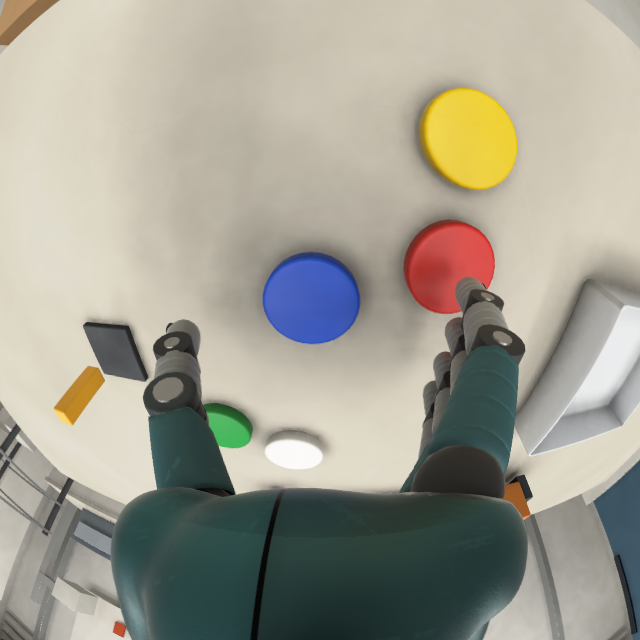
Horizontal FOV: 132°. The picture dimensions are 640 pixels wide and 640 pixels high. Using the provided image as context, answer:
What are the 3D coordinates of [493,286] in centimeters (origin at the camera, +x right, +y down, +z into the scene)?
(12.2, -2.4, 16.7)

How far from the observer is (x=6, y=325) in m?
0.211

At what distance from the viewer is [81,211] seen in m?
0.145

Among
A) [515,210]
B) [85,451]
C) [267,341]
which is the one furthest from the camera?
[85,451]

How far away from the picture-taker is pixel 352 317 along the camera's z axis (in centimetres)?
16.9

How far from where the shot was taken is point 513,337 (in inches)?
2.91

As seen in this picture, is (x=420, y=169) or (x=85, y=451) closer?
(x=420, y=169)

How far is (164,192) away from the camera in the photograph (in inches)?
5.61

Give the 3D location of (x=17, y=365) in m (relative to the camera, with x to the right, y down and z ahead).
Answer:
(-0.499, 0.075, 0.254)

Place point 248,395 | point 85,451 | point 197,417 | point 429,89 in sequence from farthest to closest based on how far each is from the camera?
point 85,451
point 248,395
point 429,89
point 197,417

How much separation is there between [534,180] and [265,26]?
7.41 inches

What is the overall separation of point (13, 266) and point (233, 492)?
13.64 inches

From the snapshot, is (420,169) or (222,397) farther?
(222,397)

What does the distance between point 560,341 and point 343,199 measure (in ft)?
0.743

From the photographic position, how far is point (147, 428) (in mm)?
277

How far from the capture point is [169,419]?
8.0cm

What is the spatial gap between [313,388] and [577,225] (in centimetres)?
25.1

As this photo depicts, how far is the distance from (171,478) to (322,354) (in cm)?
14.8

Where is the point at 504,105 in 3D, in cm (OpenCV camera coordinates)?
(11.1, -12.9, 10.4)

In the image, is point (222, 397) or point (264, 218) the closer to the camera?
point (264, 218)

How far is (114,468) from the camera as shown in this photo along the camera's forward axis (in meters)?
0.379

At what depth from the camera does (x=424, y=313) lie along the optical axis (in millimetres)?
181

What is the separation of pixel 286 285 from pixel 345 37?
15.2cm
